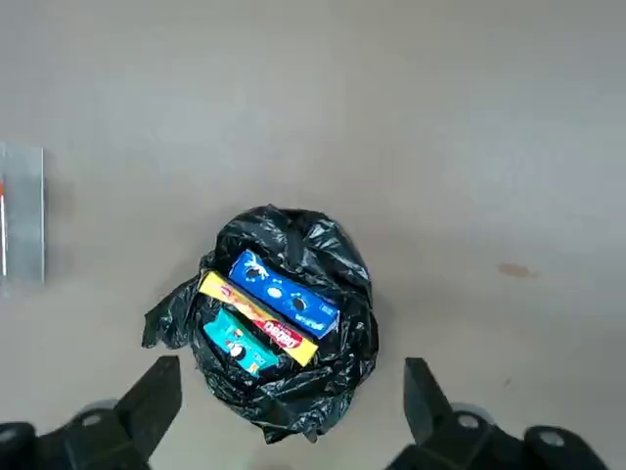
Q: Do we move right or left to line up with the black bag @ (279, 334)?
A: left
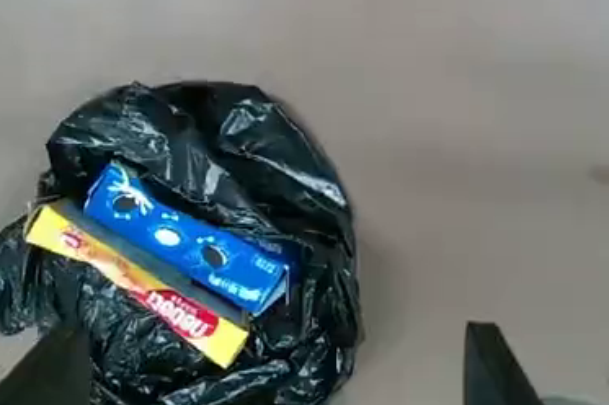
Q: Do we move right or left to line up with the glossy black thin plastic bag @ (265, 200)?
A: left
